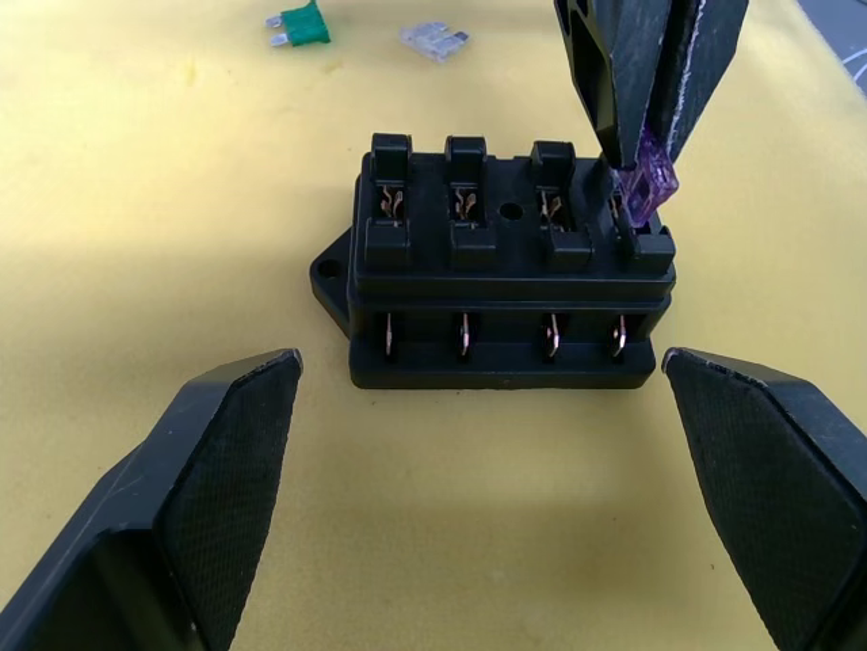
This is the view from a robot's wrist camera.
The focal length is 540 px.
- in this photo, which way does the tiny purple fuse at (645, 186) have to slide to end up at the green fuse at (302, 23): right or left?
- left
- Which horizontal direction in the frame leads the black fuse box at (482, 271) to the green fuse at (302, 23)?
- left
- I need the image direction: is the black fuse box at (482, 271) up or down from the green fuse at (302, 23) in this shot?
- down
- In terms of distance from the camera, is the black fuse box at (482, 271) closer or farther than the green fuse at (302, 23)?
- closer
- What depth direction, closer to the camera or farther from it, takes the tiny purple fuse at (645, 186) to the green fuse at (302, 23)?
- farther
